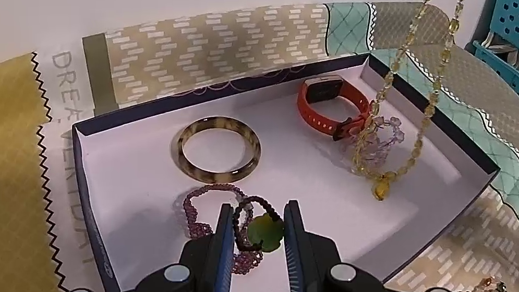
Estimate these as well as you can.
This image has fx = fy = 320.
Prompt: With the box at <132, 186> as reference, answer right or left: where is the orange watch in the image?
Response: Right.

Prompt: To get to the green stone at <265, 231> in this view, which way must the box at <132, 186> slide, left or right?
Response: Right.

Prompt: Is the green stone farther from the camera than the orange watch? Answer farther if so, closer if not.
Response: Closer.

